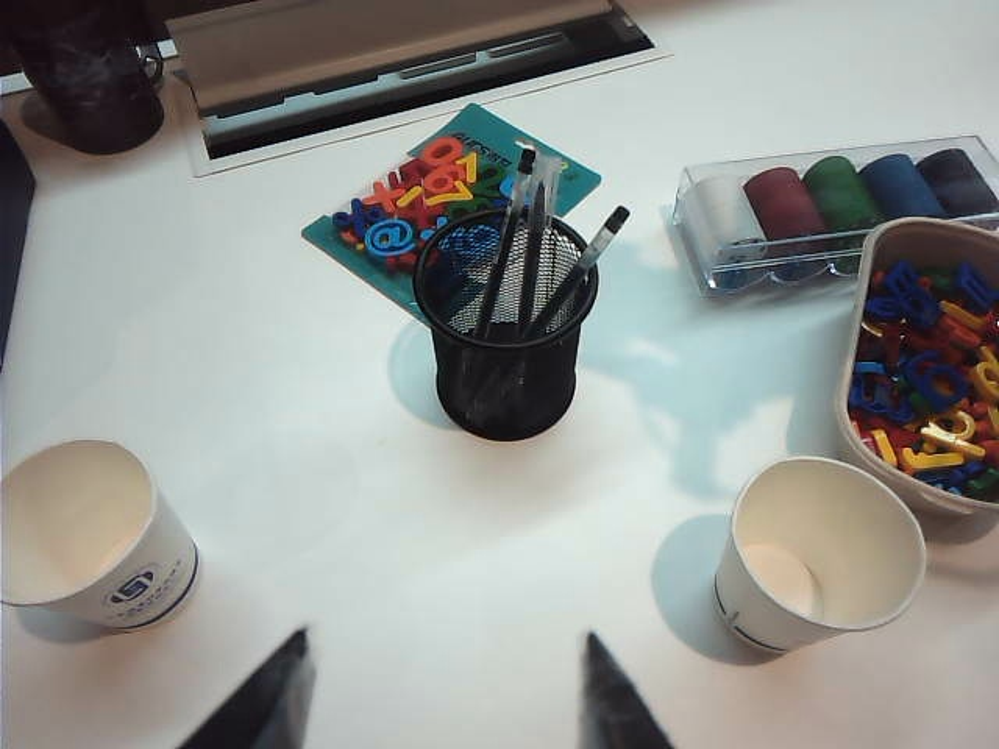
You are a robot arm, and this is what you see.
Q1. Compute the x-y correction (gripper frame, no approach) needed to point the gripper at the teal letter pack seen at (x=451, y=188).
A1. 0.038m left / 0.046m down.

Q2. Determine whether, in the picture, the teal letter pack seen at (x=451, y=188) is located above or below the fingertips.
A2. Above.

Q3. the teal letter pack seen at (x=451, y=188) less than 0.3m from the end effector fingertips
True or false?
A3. False.

